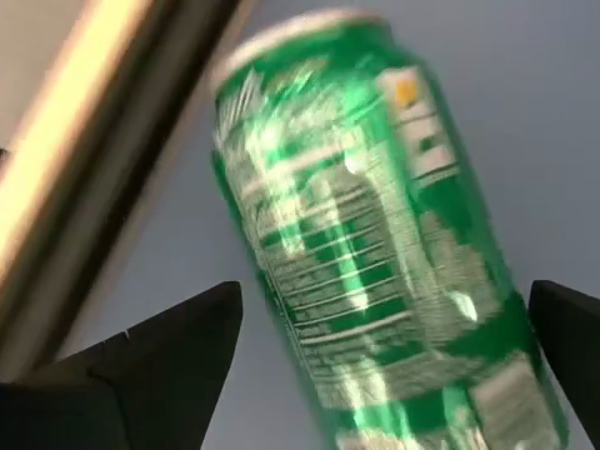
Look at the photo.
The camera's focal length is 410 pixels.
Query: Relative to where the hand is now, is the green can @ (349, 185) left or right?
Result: Left
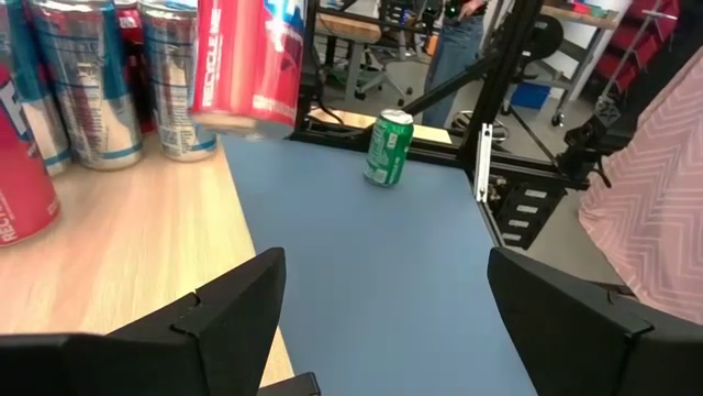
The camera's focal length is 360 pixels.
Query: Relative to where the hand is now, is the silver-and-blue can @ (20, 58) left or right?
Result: Left
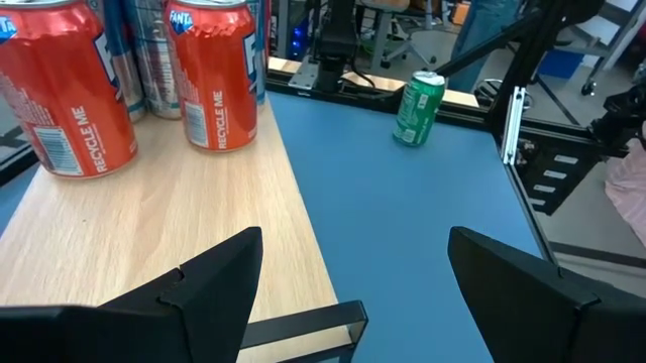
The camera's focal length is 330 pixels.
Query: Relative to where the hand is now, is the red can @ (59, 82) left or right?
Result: Left
